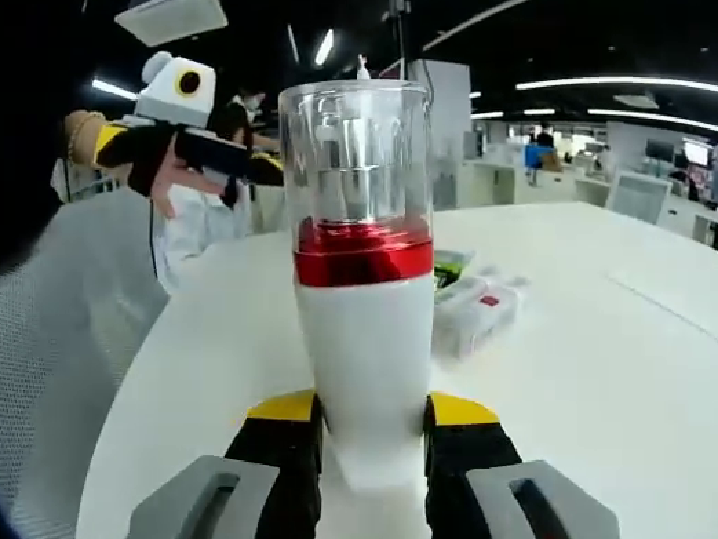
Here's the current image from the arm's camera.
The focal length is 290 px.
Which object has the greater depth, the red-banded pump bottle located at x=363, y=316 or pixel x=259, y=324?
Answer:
Pixel x=259, y=324.
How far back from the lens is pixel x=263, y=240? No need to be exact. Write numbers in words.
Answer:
Fifty-five centimetres.
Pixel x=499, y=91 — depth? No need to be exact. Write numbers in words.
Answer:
Four hundred twenty-six centimetres.
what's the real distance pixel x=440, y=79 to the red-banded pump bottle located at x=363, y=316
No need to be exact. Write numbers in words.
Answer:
Five hundred eighteen centimetres.
